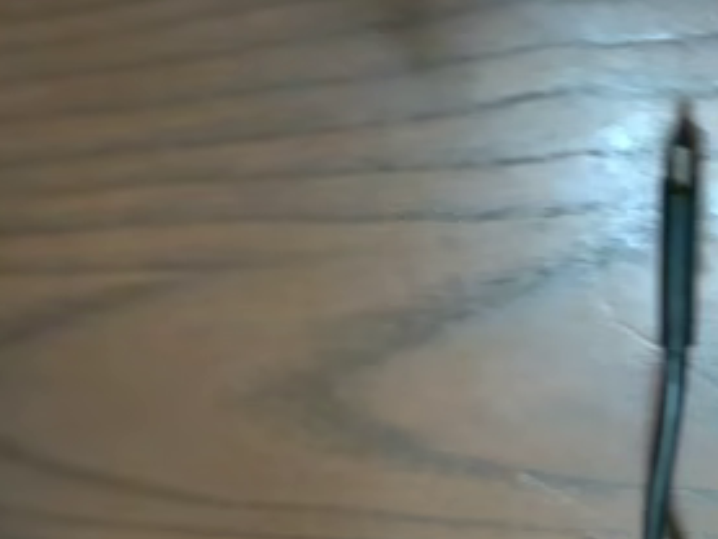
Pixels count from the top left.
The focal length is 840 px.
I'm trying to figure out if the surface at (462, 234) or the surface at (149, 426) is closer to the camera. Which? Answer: The surface at (462, 234).
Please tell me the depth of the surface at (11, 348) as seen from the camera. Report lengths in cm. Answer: Around 22.3 cm.
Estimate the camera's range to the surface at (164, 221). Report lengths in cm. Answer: I'd say 18.1 cm.
